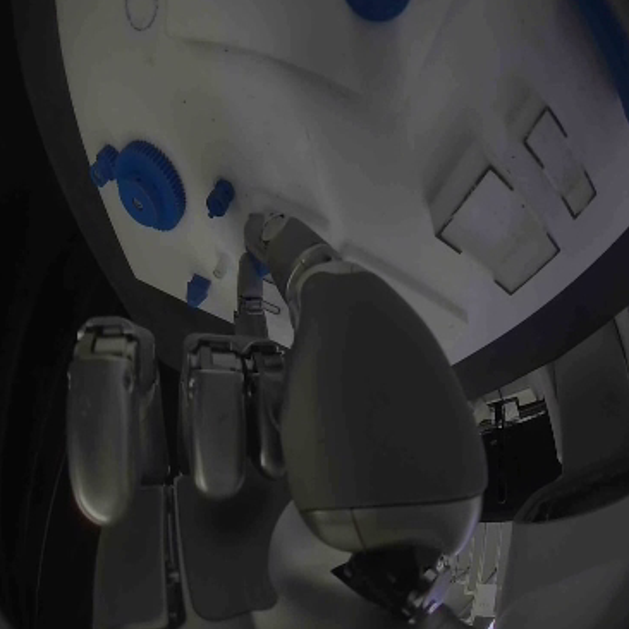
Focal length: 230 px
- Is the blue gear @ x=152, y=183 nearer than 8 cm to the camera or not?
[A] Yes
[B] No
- B
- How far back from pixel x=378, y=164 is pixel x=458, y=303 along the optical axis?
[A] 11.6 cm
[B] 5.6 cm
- B
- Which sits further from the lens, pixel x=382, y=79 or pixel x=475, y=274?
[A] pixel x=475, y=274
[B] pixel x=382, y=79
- A
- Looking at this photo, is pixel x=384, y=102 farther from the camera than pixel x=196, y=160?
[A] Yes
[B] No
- B
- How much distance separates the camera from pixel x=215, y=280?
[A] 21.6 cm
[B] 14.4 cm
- A
